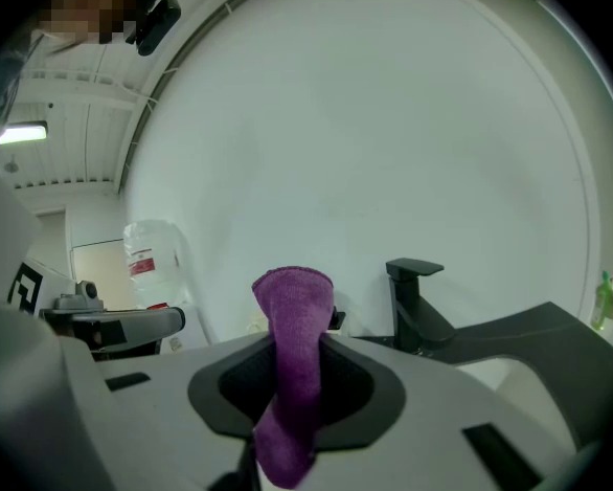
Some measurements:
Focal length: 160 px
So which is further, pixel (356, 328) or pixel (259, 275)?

Pixel (259, 275)

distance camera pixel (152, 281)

Approximately 21.9 inches

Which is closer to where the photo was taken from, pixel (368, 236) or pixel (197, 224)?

Pixel (368, 236)

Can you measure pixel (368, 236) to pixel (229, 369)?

Approximately 12.8 inches

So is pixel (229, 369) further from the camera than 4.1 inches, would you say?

No

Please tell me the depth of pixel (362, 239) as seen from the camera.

Approximately 13.0 inches

